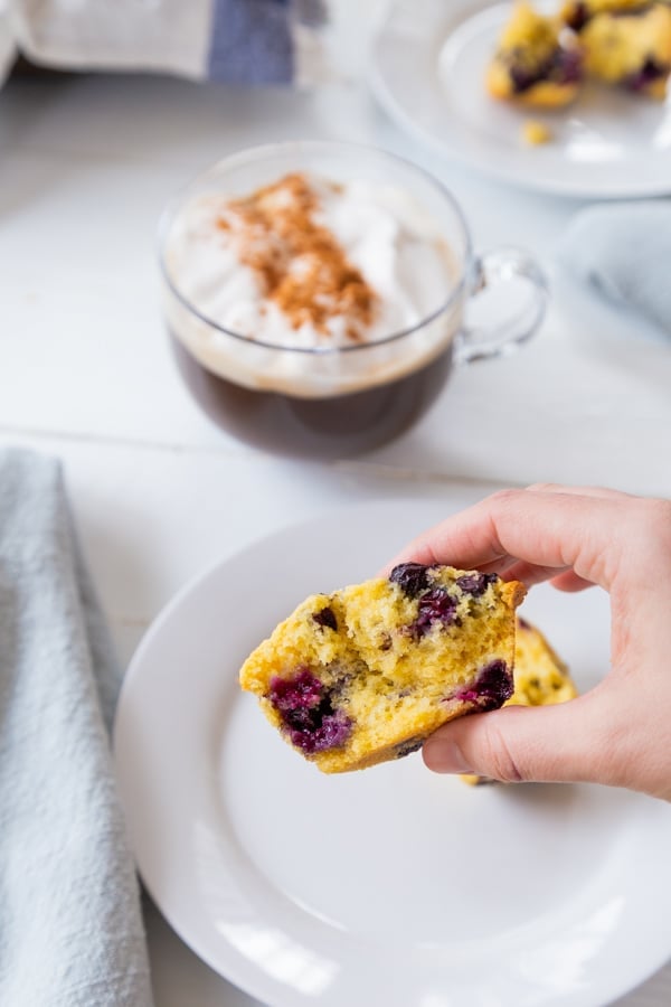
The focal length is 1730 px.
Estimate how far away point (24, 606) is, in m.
0.498
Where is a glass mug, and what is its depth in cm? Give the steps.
Position in the image: (348, 373)
Endpoints: (183, 373), (532, 262)
Size in pixels = sqrt((532 - 183)^2 + (373 - 262)^2) = 366 px
Physical size ≈ 11.2 cm
Distance from the camera = focal length * physical size / size in pixels = 1730 * 11.2 / 366 = 52.9 cm
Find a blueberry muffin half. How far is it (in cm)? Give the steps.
Position in the image: (386, 664)
Endpoints: (263, 711), (522, 596)
Size in pixels = sqrt((522 - 263)^2 + (711 - 596)^2) = 283 px
Physical size ≈ 6.8 cm
Distance from the camera = focal length * physical size / size in pixels = 1730 * 6.8 / 283 = 41.6 cm
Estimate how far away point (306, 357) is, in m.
0.498
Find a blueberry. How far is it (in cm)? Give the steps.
Position in the image: (309, 712)
Endpoints: (279, 677), (337, 746)
Size in pixels = sqrt((337 - 279)^2 + (746 - 677)^2) = 90 px
Physical size ≈ 2.2 cm
Distance from the camera = focal length * physical size / size in pixels = 1730 * 2.2 / 90 = 42.3 cm
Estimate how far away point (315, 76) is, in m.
0.647
